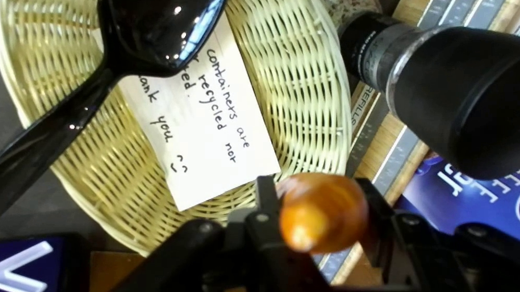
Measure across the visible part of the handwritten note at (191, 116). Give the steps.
Physical size ~ 8.0 cm
Edges: (145, 135), (254, 91)
Size in pixels = sqrt((254 - 145)**2 + (135 - 91)**2) = 118 px
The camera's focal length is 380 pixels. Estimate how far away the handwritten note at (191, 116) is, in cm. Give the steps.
Distance from the camera = focal length * physical size / size in pixels = 380 * 8.0 / 118 = 25.8 cm
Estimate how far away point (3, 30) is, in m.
0.169
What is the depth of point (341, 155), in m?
0.255
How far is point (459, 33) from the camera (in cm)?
16.5
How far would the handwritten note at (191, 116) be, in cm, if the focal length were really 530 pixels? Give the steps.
Distance from the camera = focal length * physical size / size in pixels = 530 * 8.0 / 118 = 35.9 cm
